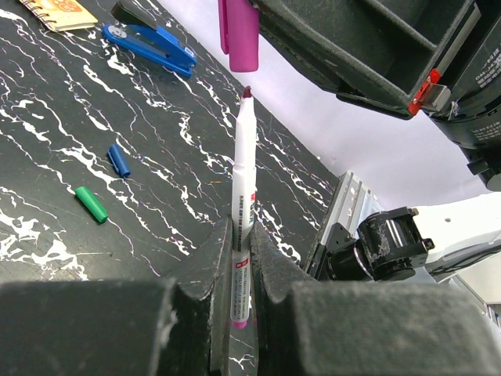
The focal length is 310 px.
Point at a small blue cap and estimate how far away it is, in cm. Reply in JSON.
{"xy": [119, 160], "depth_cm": 36.1}
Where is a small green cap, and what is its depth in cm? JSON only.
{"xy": [91, 204], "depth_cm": 31.3}
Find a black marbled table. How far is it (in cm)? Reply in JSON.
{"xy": [46, 117], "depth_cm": 34.6}
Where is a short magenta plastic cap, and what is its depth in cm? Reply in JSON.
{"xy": [239, 35], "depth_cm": 10.7}
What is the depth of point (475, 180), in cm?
61.2
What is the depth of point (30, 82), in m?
0.359
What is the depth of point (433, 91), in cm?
12.9
